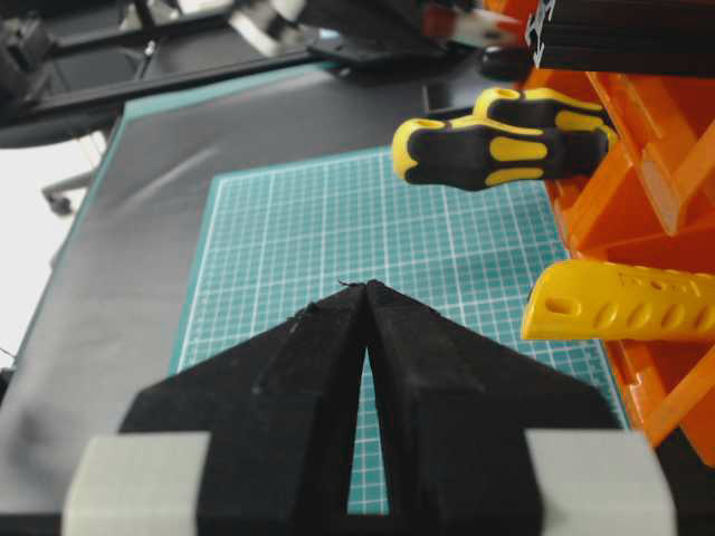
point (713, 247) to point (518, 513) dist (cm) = 25
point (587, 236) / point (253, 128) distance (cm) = 47
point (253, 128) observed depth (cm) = 69
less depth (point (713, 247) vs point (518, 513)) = point (518, 513)
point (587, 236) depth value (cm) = 28
